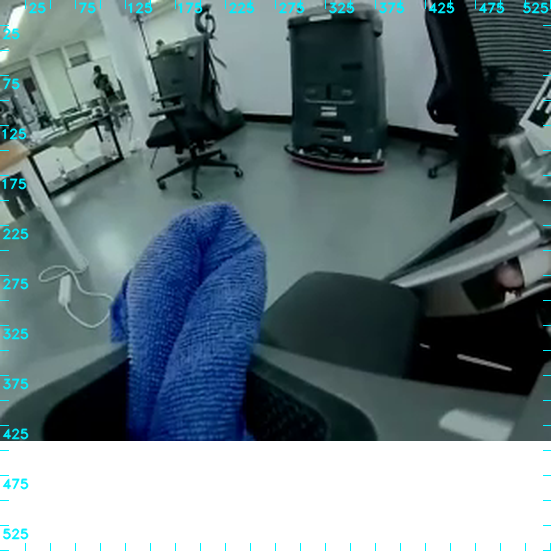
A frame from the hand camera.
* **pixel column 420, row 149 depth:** 2.1 m
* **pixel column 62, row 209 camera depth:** 1.8 m
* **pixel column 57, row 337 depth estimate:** 0.9 m
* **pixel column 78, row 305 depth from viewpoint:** 1.0 m
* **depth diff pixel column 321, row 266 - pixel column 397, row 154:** -0.8 m
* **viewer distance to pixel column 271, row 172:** 2.1 m
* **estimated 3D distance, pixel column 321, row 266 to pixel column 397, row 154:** 1.3 m
